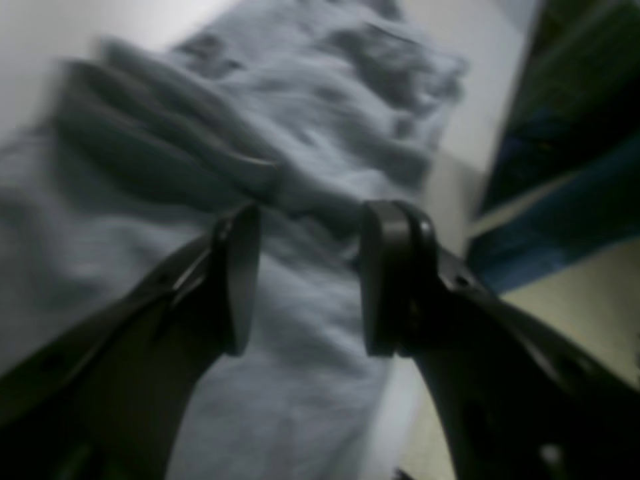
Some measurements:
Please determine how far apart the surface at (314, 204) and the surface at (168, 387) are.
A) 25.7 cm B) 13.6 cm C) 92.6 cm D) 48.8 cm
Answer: B) 13.6 cm
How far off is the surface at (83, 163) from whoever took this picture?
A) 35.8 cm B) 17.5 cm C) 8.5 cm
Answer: B) 17.5 cm
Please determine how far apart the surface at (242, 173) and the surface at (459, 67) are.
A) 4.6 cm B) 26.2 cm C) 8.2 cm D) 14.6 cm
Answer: B) 26.2 cm
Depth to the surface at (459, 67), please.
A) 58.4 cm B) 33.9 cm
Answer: B) 33.9 cm
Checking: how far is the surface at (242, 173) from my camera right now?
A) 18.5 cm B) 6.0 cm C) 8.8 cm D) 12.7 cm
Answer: A) 18.5 cm
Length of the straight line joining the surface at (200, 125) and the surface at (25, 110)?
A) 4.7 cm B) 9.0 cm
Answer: B) 9.0 cm
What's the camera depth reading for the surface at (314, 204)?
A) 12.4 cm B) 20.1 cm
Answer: B) 20.1 cm
